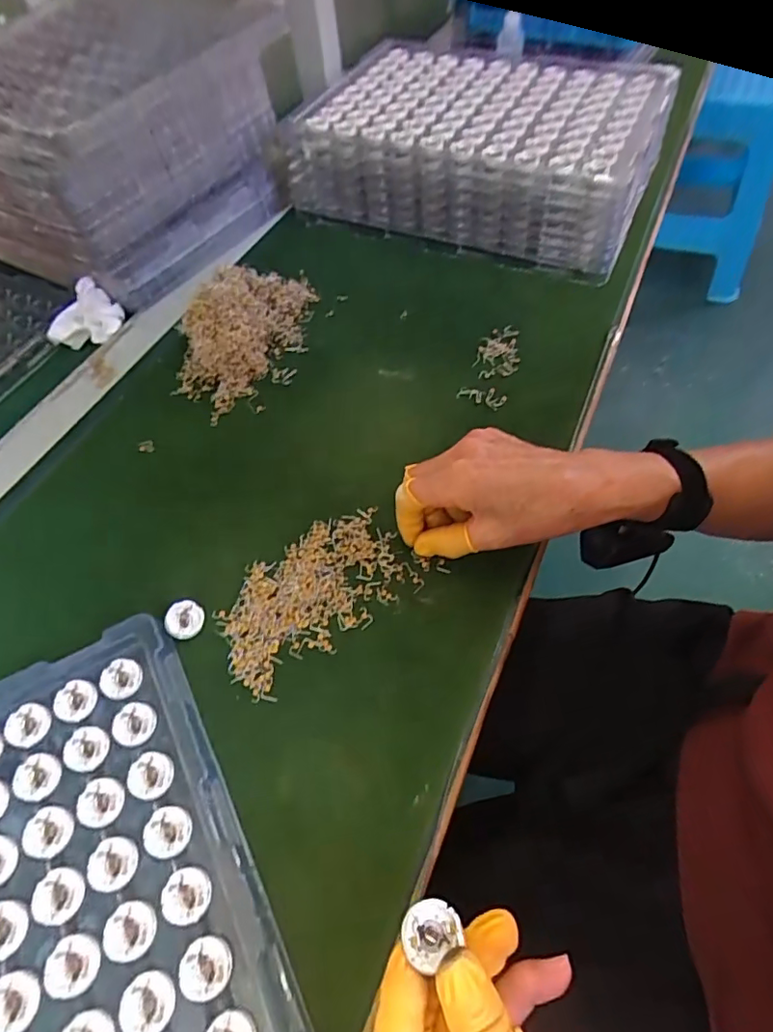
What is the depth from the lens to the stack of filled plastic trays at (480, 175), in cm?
62.0
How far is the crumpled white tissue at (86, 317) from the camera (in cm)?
54.2
